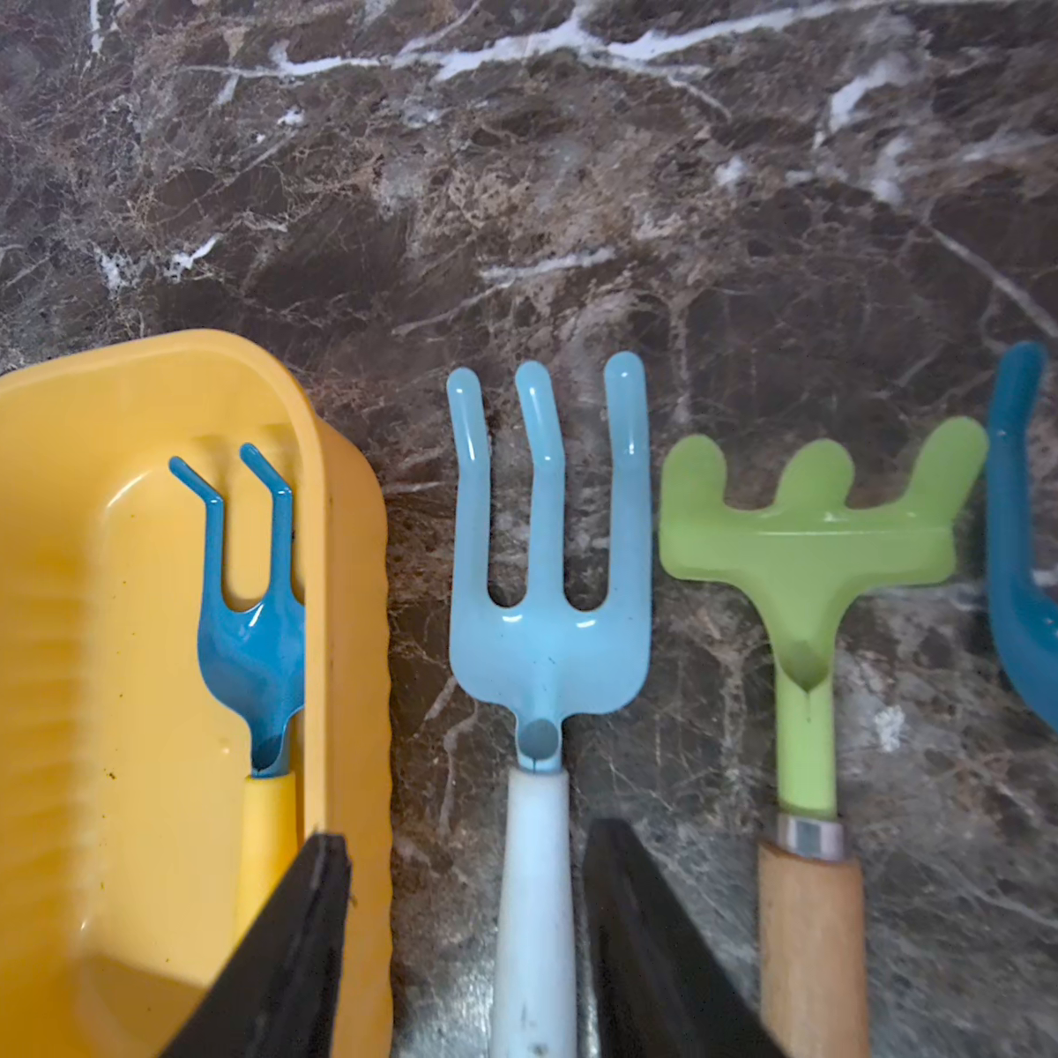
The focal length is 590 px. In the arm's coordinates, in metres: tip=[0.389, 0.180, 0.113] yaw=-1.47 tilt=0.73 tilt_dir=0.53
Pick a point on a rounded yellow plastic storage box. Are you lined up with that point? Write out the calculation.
Rounded yellow plastic storage box: at (70, 758)
Going straight down, the gripper lands at: (551, 771)
Gap right in the picture ≈ -0.189 m
Gap up in the picture ≈ -0.008 m (measured parallel to the ground, though from here the point appears above the landing spot)
Picture right, in the arm's axes = (cos(yaw), sin(yaw)) = (cos(-1.47), sin(-1.47)) = (0.101, -0.995)
Picture up, in the arm's axes = (-sin(yaw), cos(yaw)) = (0.995, 0.101)
Move = gap right × picture right + gap up × picture up = -0.189 × (0.101, -0.995) + (-0.008) × (0.995, 0.101) = (-0.027, 0.187) m
New position = tip + move = (0.389, 0.180) + (-0.027, 0.187) = (0.362, 0.367) m
Length of the move = √((-0.027)² + 0.187²) = 0.189 m
Lined up (within 0.02 m)? 0.189 ≥ 0.02, so no
